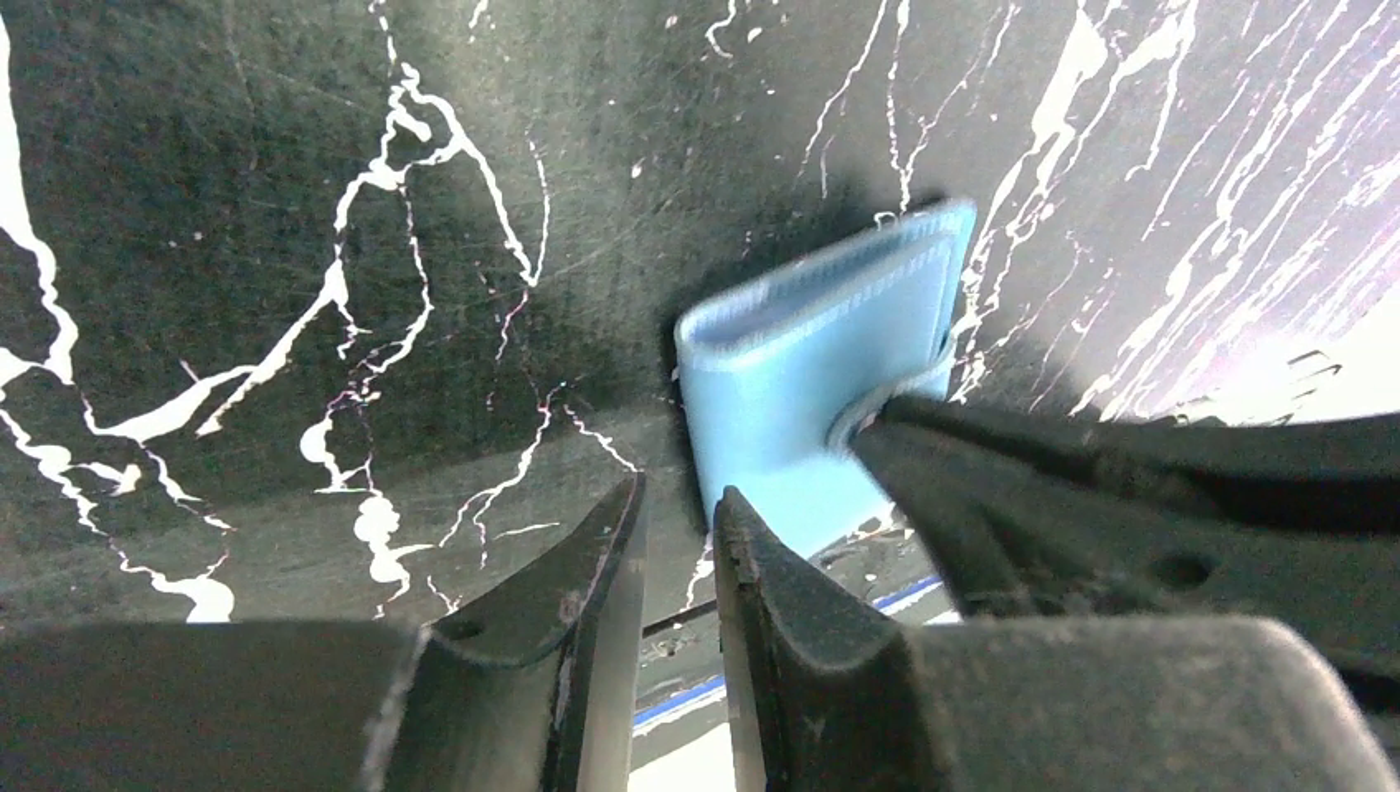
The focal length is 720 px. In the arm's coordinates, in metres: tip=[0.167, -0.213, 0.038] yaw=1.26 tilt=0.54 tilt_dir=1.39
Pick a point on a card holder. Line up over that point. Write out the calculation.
Card holder: at (819, 339)
Spot straight below the gripper: (623, 415)
Error right in the picture ~ 0.042 m
Error up in the picture ~ 0.017 m
Picture right, in the arm's axes = (cos(yaw), sin(yaw)) = (cos(1.26), sin(1.26)) = (0.306, 0.952)
Picture up, in the arm's axes = (-sin(yaw), cos(yaw)) = (-0.952, 0.306)
Move = error right * picture right + error up * picture up = 0.042 * (0.306, 0.952) + 0.017 * (-0.952, 0.306) = (-0.003, 0.045) m
New position = tip + move = (0.167, -0.213) + (-0.003, 0.045) = (0.164, -0.168) m
Length of the move = sqrt((-0.003)**2 + 0.045**2) = 0.045 m
Lined up before moving (within 0.02 m)? 0.045 >= 0.02, so no
